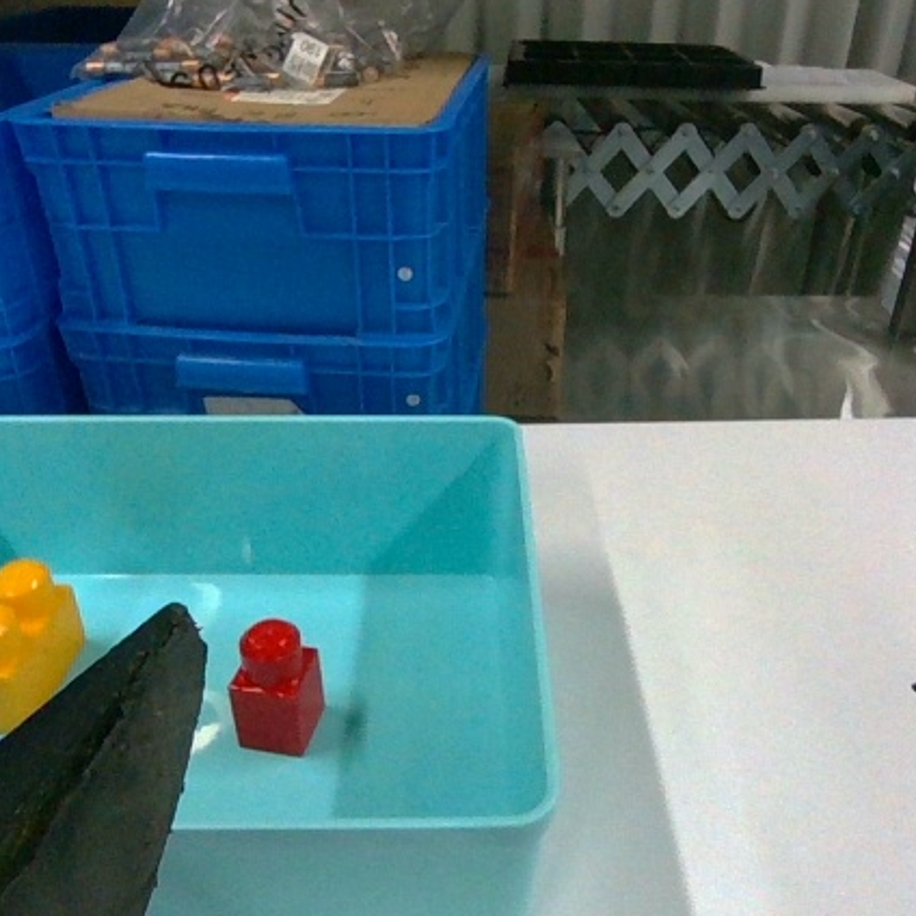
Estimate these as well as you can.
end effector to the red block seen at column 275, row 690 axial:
7.2in
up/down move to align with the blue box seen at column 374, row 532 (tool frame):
8.8in down
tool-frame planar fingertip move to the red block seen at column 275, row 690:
3.8in left, 8.4in down
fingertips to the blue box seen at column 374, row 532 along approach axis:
12.0in
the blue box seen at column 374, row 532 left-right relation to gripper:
Left
